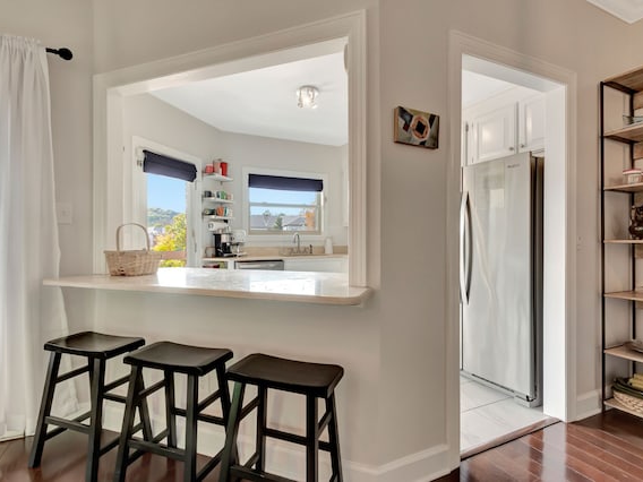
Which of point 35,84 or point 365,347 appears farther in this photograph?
point 35,84

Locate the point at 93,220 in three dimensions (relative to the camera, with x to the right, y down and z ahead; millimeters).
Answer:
(-1420, -130, 2199)

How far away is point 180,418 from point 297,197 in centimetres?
388

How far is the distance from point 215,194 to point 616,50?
3.94 metres

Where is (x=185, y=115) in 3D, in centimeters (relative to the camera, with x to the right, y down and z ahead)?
(-154, -141, 400)

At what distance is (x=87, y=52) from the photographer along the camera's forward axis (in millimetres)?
2197

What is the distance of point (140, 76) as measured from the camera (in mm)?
2075

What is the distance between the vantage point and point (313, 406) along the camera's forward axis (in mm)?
1281

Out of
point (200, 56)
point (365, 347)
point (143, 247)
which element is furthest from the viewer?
point (143, 247)

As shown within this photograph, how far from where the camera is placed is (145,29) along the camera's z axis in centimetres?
208

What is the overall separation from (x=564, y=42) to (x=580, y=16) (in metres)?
0.25

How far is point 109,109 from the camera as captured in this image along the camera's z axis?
219 centimetres

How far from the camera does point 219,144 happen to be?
4.68 m

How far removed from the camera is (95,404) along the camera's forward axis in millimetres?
1620

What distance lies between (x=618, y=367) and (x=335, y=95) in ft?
10.2

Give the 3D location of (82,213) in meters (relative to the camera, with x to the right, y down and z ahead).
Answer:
(-1.48, -0.17, 2.19)

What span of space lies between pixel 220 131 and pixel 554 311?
4139 mm

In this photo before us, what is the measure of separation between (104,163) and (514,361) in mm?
3036

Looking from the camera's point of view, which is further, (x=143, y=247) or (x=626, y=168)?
(x=143, y=247)

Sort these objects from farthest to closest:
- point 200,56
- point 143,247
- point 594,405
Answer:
point 143,247 > point 594,405 > point 200,56

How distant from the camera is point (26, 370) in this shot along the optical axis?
192 centimetres

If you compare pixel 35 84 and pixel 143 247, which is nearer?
pixel 35 84

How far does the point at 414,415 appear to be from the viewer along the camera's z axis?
1695 millimetres
